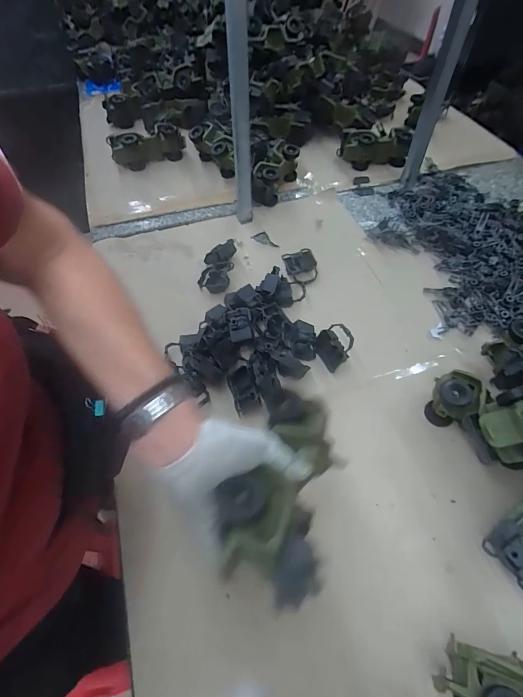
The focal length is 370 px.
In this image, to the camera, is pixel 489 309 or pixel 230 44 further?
pixel 489 309

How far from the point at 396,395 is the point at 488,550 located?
9.61 inches

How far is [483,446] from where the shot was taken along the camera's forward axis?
1.620 ft

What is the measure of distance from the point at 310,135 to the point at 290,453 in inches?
39.97

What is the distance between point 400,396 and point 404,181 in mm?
660

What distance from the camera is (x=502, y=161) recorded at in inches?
41.00

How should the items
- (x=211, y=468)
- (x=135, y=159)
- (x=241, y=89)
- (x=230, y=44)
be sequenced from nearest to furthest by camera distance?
(x=211, y=468) → (x=230, y=44) → (x=241, y=89) → (x=135, y=159)

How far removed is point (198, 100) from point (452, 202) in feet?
2.488

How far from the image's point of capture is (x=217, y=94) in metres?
1.048

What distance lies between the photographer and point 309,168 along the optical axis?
1011 mm

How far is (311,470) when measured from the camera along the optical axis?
0.363 metres

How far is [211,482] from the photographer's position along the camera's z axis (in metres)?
0.309

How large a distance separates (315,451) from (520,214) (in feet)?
2.864

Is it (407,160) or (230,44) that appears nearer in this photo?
(230,44)

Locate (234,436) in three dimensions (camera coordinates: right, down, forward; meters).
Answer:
(-0.024, 0.077, 0.322)

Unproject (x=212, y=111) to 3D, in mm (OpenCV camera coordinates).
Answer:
(-139, -669, 1046)

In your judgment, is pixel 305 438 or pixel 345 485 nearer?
pixel 305 438

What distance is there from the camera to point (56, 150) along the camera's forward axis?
1.463m

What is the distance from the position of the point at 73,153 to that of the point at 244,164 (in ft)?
3.386

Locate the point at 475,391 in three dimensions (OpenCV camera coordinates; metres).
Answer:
(0.320, 0.064, 0.554)

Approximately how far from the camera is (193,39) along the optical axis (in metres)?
1.066

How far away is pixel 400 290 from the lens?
0.771m

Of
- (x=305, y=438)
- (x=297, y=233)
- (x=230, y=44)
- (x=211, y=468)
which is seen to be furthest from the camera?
(x=297, y=233)
